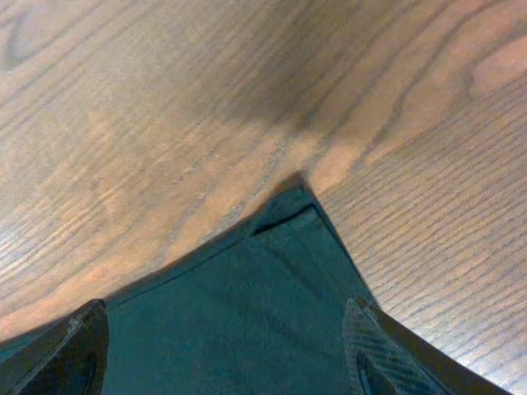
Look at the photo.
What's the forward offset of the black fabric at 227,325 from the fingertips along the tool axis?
4.4 in
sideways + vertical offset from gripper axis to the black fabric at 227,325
right by 0.1 in, then down by 4.3 in
